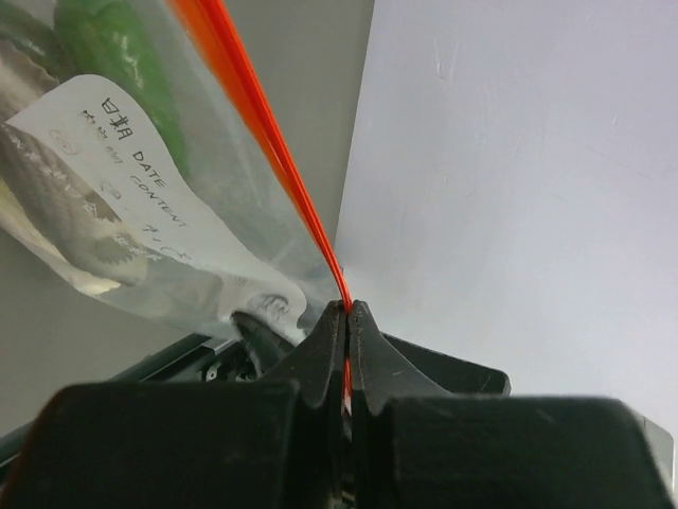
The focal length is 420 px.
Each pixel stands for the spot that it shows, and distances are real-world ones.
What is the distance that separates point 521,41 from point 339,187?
14.42 inches

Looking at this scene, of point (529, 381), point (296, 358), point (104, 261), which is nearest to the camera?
point (296, 358)

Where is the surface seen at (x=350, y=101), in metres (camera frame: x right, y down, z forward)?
(0.009, -0.251, 0.675)

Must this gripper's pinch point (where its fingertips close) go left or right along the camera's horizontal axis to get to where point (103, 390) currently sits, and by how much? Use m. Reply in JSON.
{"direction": "left", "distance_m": 0.021}

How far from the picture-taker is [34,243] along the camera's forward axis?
0.27 metres

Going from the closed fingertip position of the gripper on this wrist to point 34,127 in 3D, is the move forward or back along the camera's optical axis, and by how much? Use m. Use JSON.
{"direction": "forward", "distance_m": 0.075}

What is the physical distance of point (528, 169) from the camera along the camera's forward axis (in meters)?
0.67

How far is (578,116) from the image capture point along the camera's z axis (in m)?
0.62

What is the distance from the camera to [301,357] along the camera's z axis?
0.09 m

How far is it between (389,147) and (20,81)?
0.59 m

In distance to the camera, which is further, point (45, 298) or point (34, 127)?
point (45, 298)

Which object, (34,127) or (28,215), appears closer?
(34,127)

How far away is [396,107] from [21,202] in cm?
60.7

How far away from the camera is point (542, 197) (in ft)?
2.19

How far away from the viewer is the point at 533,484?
0.03m

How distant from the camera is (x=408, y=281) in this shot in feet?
2.62

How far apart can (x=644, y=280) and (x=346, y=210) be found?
509 mm

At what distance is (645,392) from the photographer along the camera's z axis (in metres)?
0.67

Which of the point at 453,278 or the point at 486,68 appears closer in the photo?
the point at 486,68

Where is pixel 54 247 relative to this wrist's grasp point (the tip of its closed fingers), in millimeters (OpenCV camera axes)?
(-193, -24, 122)

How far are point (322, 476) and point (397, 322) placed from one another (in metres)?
0.78

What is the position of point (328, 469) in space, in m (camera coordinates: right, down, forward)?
(-0.002, 0.033, 0.064)

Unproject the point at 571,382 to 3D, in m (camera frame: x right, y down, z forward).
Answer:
(0.397, 0.222, 0.718)

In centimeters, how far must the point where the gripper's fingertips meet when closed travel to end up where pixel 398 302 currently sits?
68.1

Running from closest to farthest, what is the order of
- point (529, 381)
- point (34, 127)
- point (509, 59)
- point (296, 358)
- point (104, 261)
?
point (296, 358) → point (34, 127) → point (104, 261) → point (509, 59) → point (529, 381)

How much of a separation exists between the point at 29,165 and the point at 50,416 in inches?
10.43

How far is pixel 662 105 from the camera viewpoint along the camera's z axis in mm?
579
